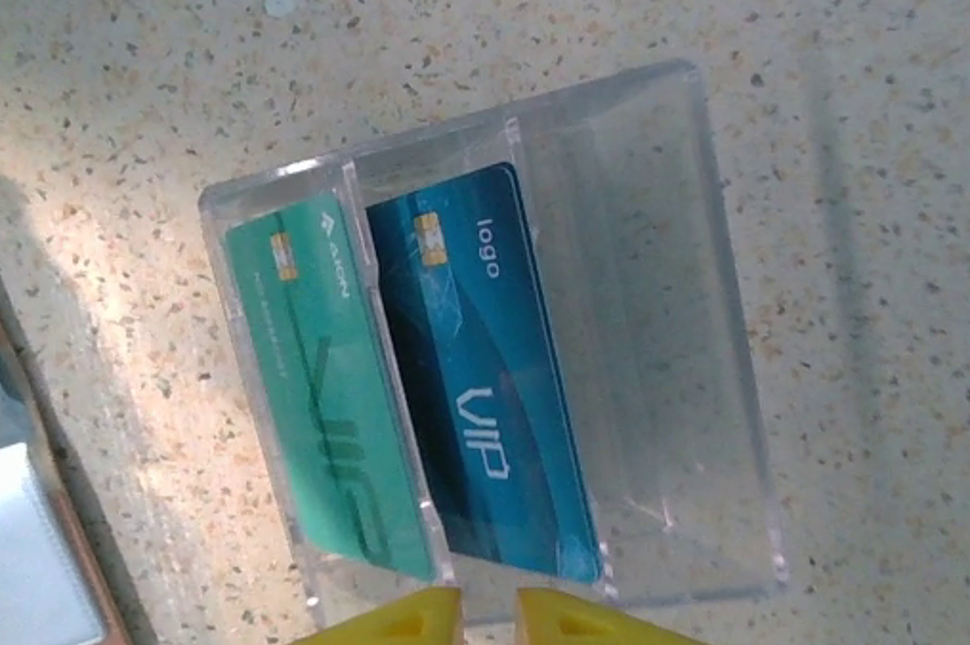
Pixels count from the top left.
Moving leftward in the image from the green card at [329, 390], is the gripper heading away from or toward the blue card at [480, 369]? away from
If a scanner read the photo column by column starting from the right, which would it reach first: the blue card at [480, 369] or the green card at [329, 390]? the blue card
